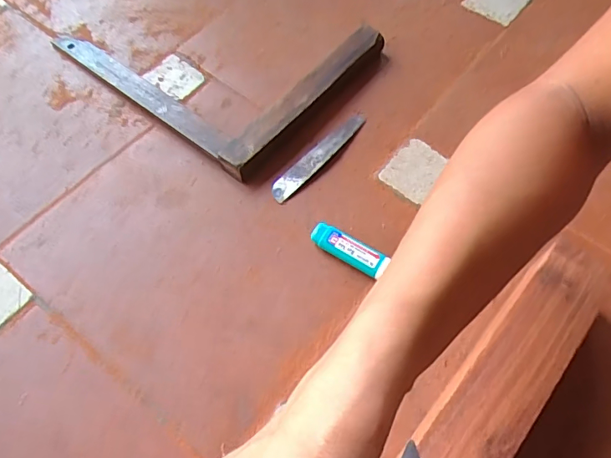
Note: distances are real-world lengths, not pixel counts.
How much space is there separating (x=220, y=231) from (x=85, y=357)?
0.527 ft

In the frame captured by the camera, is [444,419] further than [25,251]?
No

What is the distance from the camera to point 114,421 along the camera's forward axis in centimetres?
38.7

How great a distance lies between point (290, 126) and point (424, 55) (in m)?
0.207

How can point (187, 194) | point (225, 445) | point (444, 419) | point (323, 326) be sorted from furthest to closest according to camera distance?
1. point (187, 194)
2. point (323, 326)
3. point (225, 445)
4. point (444, 419)

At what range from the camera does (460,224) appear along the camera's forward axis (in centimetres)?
22.8

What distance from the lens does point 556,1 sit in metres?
0.616

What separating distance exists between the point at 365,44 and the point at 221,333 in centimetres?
36.8

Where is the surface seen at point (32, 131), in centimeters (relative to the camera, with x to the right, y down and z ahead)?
(-30.5, -10.9, 52.4)

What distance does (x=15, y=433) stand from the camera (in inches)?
14.84

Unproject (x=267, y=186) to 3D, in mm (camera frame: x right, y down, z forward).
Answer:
(-39, -43, 484)

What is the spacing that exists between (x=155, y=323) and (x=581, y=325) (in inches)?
13.89

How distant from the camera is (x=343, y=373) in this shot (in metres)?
0.185

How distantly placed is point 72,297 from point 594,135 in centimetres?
42.6

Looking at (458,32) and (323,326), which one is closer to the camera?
(323,326)

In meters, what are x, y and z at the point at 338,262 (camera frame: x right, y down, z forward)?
(0.032, 0.031, 0.445)

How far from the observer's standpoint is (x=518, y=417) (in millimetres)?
334

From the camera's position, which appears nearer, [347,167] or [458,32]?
[347,167]

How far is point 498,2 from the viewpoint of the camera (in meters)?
0.625

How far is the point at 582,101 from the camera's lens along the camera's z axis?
0.820ft

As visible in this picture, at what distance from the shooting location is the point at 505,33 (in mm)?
600

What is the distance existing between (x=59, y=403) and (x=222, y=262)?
0.177 metres

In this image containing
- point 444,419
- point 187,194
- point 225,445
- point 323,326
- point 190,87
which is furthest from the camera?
point 190,87
